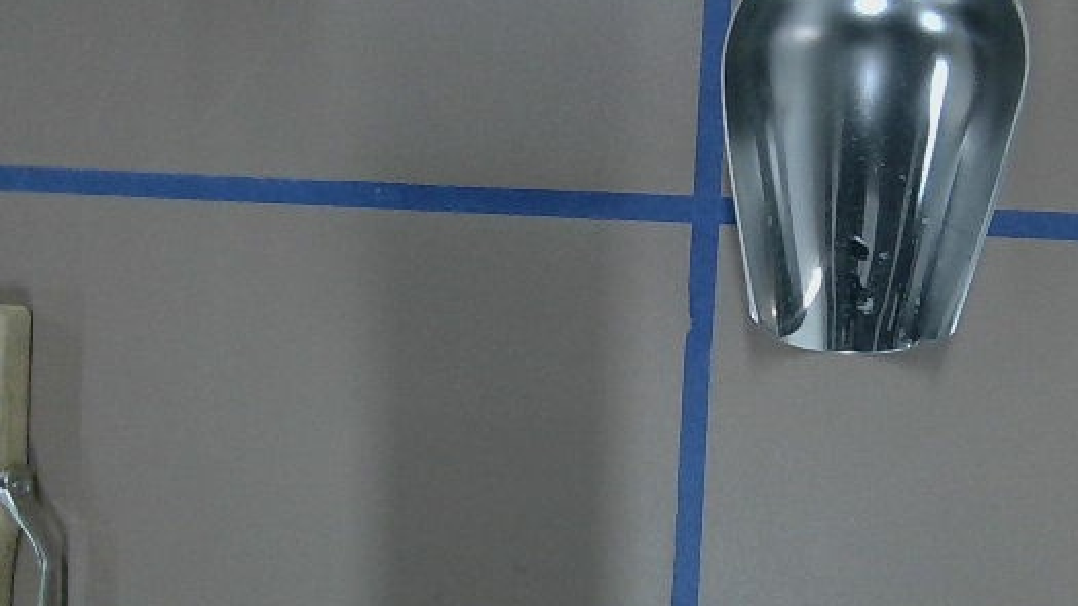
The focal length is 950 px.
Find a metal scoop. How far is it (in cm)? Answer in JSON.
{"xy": [873, 66], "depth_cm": 30.6}
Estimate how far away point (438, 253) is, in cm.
35.7
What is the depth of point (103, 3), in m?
0.36
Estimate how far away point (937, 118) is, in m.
0.31
